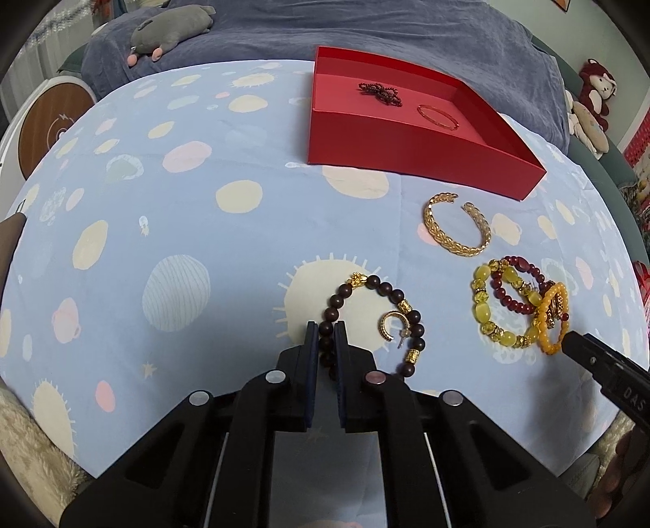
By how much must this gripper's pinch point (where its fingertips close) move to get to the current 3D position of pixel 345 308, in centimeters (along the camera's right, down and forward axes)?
(1.1, -1.1, 0.4)

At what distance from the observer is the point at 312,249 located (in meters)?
0.15

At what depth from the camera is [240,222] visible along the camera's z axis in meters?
0.15

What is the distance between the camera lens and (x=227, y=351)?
0.12 m

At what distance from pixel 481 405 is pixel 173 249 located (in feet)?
0.70

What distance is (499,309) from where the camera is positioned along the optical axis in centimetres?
14.4

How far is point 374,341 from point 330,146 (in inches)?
5.38

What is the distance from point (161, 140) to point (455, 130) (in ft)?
1.15

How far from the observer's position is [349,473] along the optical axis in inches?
3.58

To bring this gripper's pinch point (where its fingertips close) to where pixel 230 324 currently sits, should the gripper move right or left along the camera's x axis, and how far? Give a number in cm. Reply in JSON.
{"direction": "left", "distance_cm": 5.0}

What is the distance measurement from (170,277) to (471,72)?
120.9cm

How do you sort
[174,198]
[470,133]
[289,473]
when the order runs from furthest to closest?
[470,133], [174,198], [289,473]

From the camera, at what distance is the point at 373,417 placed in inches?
2.37

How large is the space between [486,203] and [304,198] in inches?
6.64

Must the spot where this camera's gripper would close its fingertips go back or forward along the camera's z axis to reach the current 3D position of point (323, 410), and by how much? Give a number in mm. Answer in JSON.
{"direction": "back", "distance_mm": 23}

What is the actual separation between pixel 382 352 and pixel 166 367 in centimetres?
11.6

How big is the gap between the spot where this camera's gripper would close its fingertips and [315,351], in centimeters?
3.4

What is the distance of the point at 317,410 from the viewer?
4.20 inches

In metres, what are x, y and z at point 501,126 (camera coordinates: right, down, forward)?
(0.224, -0.176, 0.223)

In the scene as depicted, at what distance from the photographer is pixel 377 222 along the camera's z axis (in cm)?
16.6

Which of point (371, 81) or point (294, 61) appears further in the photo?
point (294, 61)

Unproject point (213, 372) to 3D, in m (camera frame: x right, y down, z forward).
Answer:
(-0.057, 0.055, 0.109)

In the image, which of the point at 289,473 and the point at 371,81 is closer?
the point at 289,473

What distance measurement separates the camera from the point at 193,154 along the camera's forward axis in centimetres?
18.4

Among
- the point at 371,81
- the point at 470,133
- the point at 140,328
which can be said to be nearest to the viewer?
the point at 140,328

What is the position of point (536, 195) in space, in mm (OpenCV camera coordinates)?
(271, -89, 227)

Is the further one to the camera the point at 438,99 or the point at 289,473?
the point at 438,99
